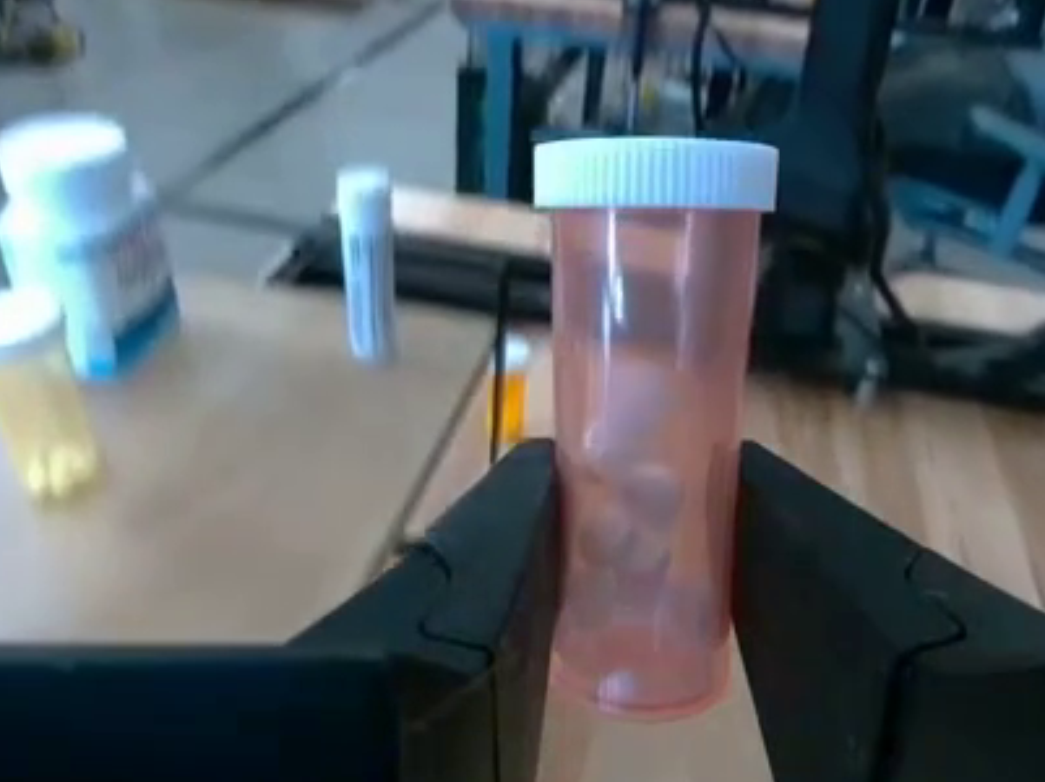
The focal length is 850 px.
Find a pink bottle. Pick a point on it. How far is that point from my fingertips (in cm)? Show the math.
Where the fingertips would meet: pixel (655, 483), depth ≈ 11.0 cm
Pink bottle: pixel (647, 434), depth ≈ 9.2 cm
Forward = object depth − fingertip depth = 9.2 − 11.0 = -1.8 cm
Right of the fingertips ≈ -0.2 cm
Down from the fingertips ≈ -0.8 cm
Total distance = √(forward² + right² + down²) = √((-1.8)² + (-0.2)² + (-0.8)²) = 2.0 cm
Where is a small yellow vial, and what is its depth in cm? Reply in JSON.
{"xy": [19, 392], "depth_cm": 24.5}
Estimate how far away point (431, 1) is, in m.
4.60
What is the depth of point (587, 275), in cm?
9.2
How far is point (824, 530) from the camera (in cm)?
7.9
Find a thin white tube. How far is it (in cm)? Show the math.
Pixel: (366, 259)
Edge pixels: (362, 165), (368, 360)
Span in pixels = √((368 − 362)² + (360 − 165)²) = 195 px
Real span ≈ 7.7 cm
Depth = focal length × real span ÷ span in pixels = 850 × 7.7 ÷ 195 = 33.6 cm
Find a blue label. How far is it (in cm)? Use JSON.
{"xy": [136, 329], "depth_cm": 31.5}
